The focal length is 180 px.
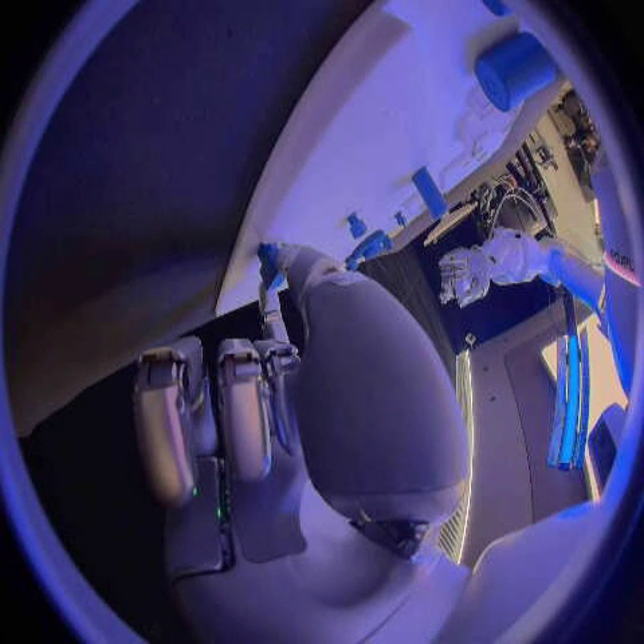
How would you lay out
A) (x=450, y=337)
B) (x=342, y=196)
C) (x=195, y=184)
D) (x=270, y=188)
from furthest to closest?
1. (x=450, y=337)
2. (x=342, y=196)
3. (x=270, y=188)
4. (x=195, y=184)

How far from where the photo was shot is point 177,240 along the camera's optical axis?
0.078 m

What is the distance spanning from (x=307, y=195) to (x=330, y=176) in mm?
15

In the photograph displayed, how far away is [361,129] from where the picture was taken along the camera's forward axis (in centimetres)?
6.2

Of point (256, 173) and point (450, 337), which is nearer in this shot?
point (256, 173)

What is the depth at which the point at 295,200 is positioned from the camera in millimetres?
87

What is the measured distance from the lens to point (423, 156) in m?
0.103

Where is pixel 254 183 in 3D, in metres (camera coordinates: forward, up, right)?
(0.082, 0.059, -0.033)

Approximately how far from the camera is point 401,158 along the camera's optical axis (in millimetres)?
96

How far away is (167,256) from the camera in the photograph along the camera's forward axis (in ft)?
0.265

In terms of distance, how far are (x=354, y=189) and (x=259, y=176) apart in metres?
0.062

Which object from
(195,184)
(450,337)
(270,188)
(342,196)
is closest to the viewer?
(195,184)

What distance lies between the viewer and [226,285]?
143 mm

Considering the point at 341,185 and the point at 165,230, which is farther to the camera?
the point at 341,185

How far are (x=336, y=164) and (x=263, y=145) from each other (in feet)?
0.118

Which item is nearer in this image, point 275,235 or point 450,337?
point 275,235

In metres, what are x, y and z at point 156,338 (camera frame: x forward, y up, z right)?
(0.135, -0.013, -0.157)

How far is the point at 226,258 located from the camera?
12.0 centimetres

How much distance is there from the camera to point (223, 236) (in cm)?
10.1

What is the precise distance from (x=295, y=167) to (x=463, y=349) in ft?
10.444

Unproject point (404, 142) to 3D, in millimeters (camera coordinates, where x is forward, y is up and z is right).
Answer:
(80, 86, 52)

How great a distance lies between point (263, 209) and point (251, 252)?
0.043 meters

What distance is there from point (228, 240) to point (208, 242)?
0.015 metres
